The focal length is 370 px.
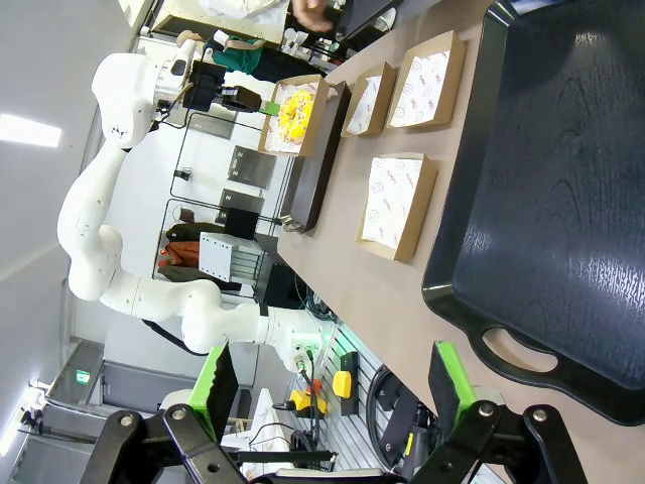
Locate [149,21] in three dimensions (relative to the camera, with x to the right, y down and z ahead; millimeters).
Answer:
(-2168, -2856, 3564)

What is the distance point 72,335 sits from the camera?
356.6cm

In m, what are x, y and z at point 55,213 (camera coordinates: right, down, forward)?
(-2.587, -0.363, 2.860)

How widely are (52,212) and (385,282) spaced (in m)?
3.51

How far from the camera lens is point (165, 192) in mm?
3899

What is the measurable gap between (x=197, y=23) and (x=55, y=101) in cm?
227.9

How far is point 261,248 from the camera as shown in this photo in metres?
2.10

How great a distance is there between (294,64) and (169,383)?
3696mm

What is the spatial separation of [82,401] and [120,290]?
3255 millimetres

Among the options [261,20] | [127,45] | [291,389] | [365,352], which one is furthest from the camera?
[127,45]

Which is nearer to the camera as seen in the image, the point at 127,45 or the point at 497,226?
the point at 497,226

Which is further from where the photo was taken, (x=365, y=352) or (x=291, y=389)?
(x=291, y=389)

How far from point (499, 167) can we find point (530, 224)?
0.08 m

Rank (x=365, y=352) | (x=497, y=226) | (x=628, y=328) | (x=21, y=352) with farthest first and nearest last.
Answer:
1. (x=21, y=352)
2. (x=365, y=352)
3. (x=497, y=226)
4. (x=628, y=328)

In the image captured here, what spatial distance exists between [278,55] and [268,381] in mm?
3261

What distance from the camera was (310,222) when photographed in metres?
0.85

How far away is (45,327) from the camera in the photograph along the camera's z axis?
9.557 feet

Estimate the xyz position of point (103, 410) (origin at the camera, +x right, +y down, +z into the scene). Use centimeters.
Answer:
(-231.7, 168.4, 310.1)

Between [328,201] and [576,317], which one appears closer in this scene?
[576,317]

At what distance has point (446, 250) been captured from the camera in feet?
1.27

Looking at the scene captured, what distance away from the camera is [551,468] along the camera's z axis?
0.06 meters

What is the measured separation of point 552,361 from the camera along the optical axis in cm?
24.3

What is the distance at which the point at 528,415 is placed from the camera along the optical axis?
0.09 meters
